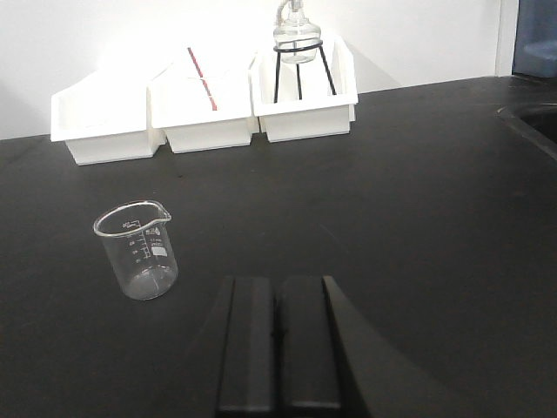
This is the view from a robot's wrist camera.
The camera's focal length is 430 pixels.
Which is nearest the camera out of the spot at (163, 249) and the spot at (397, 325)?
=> The spot at (397, 325), by the look of it.
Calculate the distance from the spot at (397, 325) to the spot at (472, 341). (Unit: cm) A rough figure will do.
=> I'd say 5 cm.
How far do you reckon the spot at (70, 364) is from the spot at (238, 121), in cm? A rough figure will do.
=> My estimate is 42 cm.
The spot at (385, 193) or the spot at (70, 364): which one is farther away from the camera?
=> the spot at (385, 193)
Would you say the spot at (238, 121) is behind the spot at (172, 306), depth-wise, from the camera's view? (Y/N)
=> Y.
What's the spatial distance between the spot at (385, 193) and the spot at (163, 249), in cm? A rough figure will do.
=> About 25 cm apart.
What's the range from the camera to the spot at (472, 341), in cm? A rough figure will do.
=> I'd estimate 30 cm.
